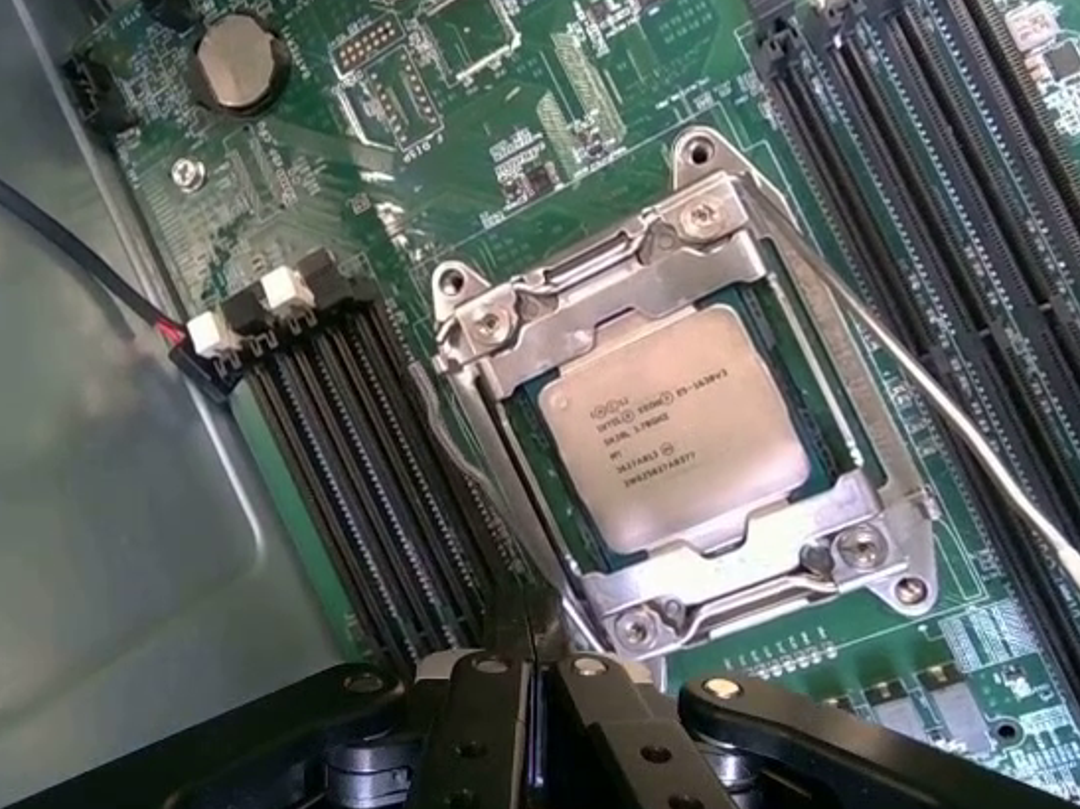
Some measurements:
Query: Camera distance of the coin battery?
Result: Measured from the camera, the coin battery is 17.2 cm away.
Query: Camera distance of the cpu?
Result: Measured from the camera, the cpu is 15.1 cm away.
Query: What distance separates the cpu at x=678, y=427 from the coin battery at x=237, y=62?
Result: As the crow flies, the cpu to the coin battery is 12.4 cm.
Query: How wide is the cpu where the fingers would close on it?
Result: A grasp on the cpu requires a jaw opening of about 4.3 cm.
